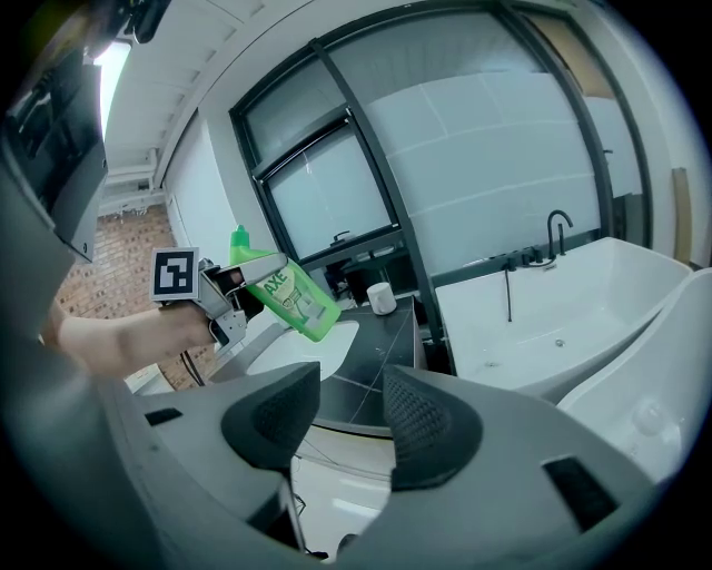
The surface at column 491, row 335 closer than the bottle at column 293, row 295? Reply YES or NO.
NO.
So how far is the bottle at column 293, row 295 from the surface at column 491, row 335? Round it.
About 66 centimeters.
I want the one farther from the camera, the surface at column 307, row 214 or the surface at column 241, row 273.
The surface at column 307, row 214.
